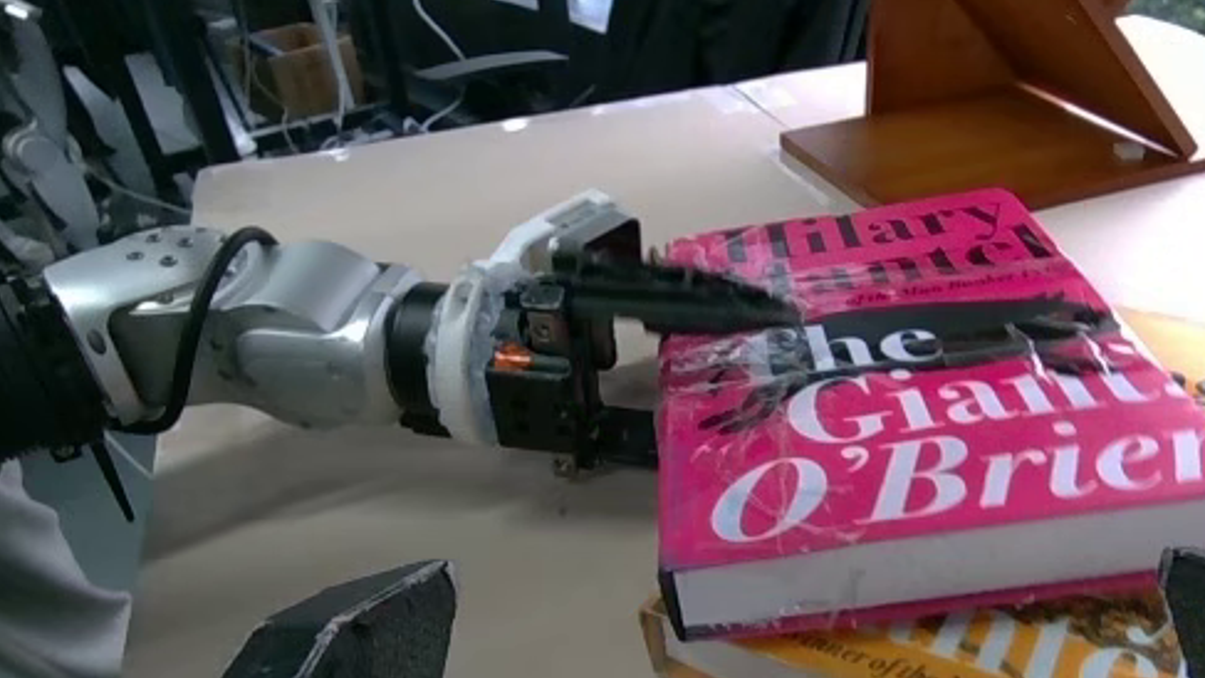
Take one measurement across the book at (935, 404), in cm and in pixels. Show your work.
Physical span ≈ 14.7 cm
Edge pixels: (659, 438), (1169, 376)
Apparent span = √((1169 - 659)² + (438 - 376)²) = 514 px
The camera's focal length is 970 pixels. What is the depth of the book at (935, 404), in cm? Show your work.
Distance = focal length × physical span / apparent span = 970 × 14.7 / 514 = 27.7 cm
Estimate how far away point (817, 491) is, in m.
0.254
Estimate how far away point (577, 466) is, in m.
0.340
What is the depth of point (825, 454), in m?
0.266
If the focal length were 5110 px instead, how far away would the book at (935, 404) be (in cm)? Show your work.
Distance = focal length × physical span / apparent span = 5110 × 14.7 / 514 = 146.1 cm
